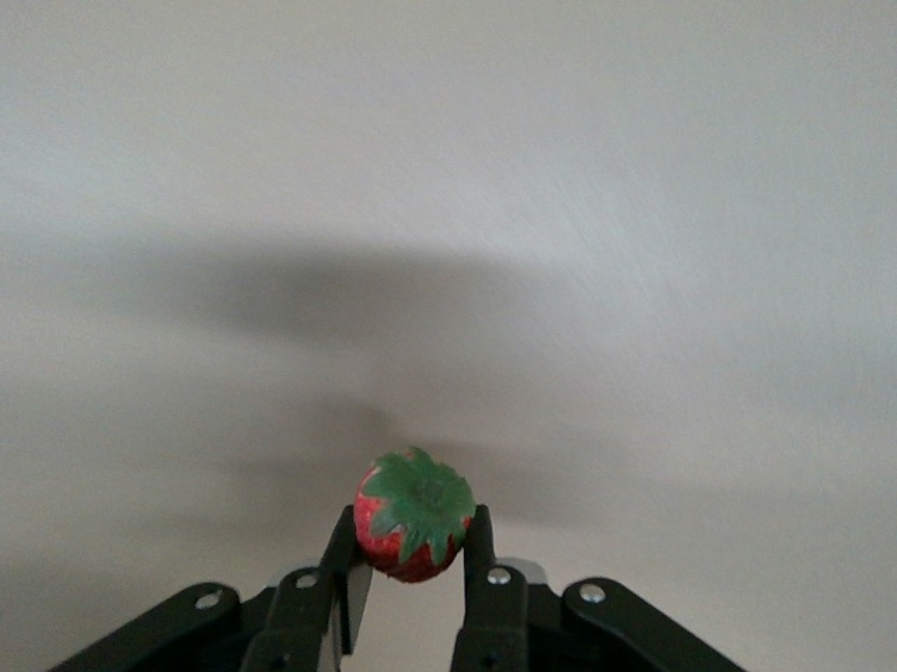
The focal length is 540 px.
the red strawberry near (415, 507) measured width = 3.1 cm.
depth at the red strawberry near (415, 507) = 14.1 cm.
